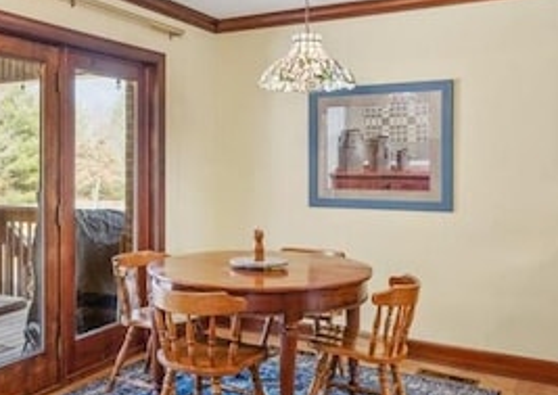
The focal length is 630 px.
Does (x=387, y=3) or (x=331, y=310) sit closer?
(x=331, y=310)

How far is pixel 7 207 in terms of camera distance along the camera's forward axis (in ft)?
10.9

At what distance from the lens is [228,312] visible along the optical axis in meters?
2.67

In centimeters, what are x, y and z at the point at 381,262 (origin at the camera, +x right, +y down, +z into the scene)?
(71, 46, 469)

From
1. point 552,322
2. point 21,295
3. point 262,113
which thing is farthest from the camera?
point 262,113

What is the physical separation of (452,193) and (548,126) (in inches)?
28.3

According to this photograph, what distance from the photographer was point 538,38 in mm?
4169

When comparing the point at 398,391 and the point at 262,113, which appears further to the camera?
the point at 262,113

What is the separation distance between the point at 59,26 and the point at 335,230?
2478 millimetres

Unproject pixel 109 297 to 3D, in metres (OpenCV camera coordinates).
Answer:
(-1.16, 0.68, 4.19)

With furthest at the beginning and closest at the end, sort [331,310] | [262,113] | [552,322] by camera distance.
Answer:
1. [262,113]
2. [552,322]
3. [331,310]

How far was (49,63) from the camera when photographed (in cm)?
348

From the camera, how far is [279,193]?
4.99 meters

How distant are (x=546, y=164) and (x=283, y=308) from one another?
2.24m

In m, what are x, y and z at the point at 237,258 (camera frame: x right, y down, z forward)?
(-0.26, 0.34, 3.63)

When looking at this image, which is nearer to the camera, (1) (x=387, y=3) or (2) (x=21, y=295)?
(2) (x=21, y=295)

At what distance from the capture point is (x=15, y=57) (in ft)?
10.7

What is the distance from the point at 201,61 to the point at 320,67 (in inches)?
70.2

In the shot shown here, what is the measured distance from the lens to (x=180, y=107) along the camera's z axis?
4.68 m

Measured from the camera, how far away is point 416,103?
4509 millimetres

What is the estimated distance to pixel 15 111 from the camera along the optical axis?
3.31 m

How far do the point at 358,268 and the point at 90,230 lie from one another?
5.67 feet

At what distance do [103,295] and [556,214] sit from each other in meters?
2.95
